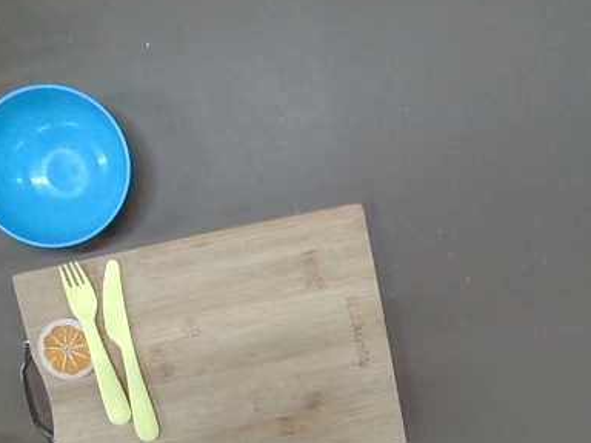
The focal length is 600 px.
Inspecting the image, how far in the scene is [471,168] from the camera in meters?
0.575

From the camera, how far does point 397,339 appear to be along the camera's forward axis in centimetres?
57.0

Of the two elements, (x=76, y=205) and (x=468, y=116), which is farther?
(x=468, y=116)

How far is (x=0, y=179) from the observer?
20.21 inches

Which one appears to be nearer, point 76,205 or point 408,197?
point 76,205

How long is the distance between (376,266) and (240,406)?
0.605ft

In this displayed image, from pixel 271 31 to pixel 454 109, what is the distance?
184 mm

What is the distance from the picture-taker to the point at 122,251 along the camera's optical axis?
547mm

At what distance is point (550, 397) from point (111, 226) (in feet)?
1.493

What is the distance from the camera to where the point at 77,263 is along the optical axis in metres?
0.536

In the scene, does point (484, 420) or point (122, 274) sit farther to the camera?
point (484, 420)

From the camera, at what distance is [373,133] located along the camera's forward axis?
568 mm

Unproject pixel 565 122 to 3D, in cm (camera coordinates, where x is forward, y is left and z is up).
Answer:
(58.0, -25.2, 9.1)

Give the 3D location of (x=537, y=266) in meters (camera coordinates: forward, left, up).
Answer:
(0.579, -0.232, -0.045)

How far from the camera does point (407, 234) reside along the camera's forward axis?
57.0 cm

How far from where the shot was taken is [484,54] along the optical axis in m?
0.575

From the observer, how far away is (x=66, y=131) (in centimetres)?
53.3

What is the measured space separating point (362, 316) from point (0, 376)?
1.148 feet

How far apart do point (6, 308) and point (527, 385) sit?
0.507 metres

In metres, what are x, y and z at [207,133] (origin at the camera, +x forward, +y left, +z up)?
(0.558, 0.082, 0.080)

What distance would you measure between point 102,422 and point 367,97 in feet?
1.285
